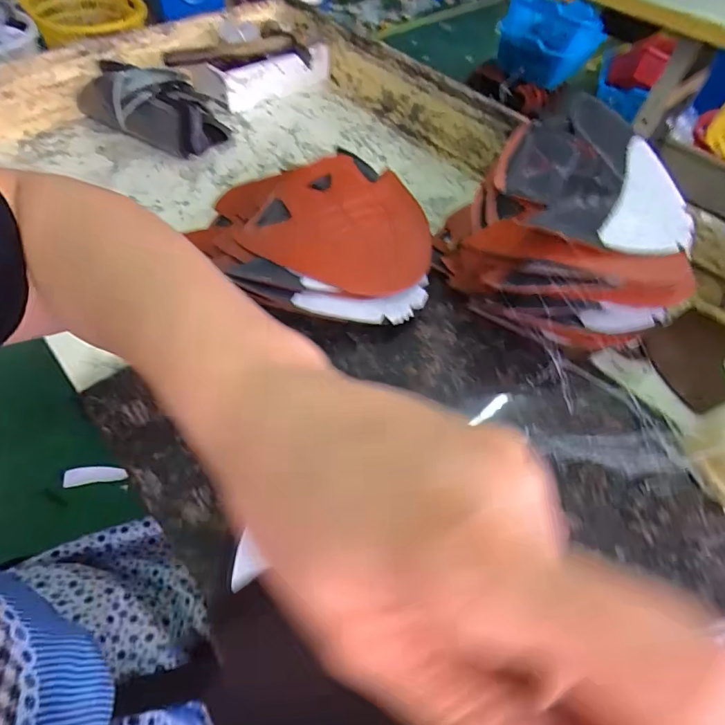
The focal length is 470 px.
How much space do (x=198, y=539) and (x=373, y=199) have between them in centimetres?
33.4

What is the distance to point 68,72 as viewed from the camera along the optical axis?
60.9 cm

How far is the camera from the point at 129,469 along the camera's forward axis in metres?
0.341

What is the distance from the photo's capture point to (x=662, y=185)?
1.395 ft

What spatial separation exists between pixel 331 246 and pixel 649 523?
0.360 meters

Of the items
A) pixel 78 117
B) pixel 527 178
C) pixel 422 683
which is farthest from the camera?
pixel 78 117

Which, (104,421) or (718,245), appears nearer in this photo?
(104,421)

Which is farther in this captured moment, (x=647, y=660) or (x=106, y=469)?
(x=106, y=469)

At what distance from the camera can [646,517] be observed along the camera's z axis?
1.121ft

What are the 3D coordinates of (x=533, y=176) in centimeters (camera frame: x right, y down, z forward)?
(15.8, -17.2, 43.7)

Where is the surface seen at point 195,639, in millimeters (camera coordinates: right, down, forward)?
(-122, 202, 344)

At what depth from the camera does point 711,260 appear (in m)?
0.463

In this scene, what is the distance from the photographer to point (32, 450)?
46.66 inches

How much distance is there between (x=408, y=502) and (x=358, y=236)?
399 millimetres

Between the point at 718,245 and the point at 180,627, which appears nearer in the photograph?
the point at 180,627

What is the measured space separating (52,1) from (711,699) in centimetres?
282.0

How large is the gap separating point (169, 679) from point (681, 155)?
178.3cm

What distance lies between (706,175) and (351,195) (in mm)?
1346

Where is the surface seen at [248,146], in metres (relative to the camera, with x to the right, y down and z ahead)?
(-0.154, -0.291, 0.635)

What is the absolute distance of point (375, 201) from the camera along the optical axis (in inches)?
17.95

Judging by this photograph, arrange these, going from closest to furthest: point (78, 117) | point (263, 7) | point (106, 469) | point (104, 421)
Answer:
point (104, 421) < point (78, 117) < point (263, 7) < point (106, 469)

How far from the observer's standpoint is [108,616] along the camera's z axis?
0.349 meters

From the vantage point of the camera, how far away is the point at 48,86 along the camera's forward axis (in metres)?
0.572
